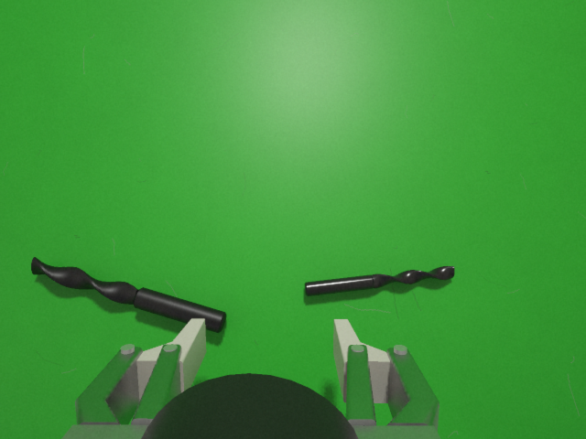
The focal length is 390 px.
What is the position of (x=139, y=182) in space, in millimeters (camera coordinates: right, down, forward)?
(-86, -21, 216)

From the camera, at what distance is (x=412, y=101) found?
0.768 ft

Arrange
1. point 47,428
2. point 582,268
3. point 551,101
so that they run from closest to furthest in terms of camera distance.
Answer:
point 47,428
point 582,268
point 551,101

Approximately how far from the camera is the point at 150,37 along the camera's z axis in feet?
0.79

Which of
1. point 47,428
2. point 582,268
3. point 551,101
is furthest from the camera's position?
point 551,101

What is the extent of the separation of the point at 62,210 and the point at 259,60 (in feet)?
0.47

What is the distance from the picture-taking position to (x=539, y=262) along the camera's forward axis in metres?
0.21

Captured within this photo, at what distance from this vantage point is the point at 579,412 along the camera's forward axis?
193 millimetres

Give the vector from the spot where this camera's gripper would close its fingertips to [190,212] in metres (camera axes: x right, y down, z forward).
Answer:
(-0.046, -0.055, 0.044)

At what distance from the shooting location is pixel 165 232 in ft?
0.69

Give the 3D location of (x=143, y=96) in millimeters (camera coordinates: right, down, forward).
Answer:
(-89, -73, 230)

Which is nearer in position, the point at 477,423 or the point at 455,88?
the point at 477,423

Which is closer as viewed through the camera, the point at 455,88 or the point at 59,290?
the point at 59,290

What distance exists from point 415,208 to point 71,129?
0.660 ft

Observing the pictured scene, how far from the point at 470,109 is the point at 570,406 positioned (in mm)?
168

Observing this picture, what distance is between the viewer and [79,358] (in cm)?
19.3

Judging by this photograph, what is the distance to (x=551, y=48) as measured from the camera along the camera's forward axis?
0.25 metres

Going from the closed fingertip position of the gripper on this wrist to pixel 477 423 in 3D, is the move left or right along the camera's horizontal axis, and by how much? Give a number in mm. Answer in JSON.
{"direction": "right", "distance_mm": 101}

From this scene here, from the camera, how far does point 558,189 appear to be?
223 millimetres

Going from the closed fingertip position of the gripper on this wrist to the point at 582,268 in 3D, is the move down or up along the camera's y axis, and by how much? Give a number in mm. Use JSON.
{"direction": "up", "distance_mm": 24}

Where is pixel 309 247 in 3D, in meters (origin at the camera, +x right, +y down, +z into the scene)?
(0.009, 0.015, 0.210)

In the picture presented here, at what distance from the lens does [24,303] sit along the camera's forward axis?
199 mm

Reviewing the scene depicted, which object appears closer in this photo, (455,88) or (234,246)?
(234,246)

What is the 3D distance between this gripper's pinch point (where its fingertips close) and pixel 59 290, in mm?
116

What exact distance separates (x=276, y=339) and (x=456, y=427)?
97 mm

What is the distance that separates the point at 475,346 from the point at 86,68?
271mm

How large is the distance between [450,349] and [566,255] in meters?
0.09
